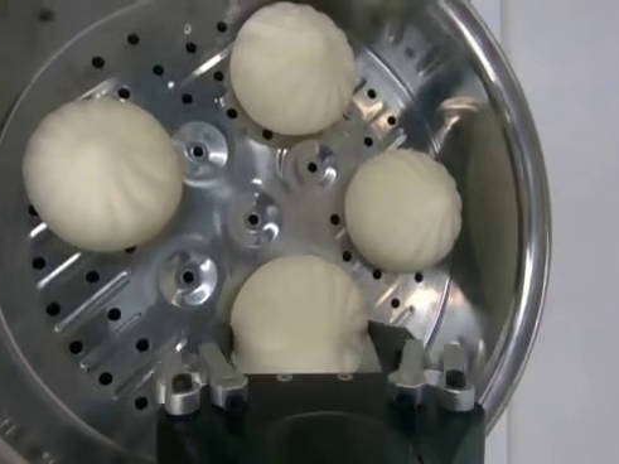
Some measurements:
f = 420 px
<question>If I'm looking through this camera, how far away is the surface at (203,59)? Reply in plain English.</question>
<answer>Looking through the camera, the surface at (203,59) is about 25.1 cm away.</answer>
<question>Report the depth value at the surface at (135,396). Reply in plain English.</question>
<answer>The surface at (135,396) sits 21.6 cm from the camera.</answer>
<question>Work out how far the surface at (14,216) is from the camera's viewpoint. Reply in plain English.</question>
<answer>Along the camera's viewing axis, the surface at (14,216) is 20.4 cm out.</answer>
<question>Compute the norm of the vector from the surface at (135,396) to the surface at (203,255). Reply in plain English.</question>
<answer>Going straight from the surface at (135,396) to the surface at (203,255) covers 8.5 cm.</answer>
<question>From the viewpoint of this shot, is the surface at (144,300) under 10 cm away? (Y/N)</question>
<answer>N</answer>
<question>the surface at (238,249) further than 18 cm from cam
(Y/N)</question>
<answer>Y</answer>
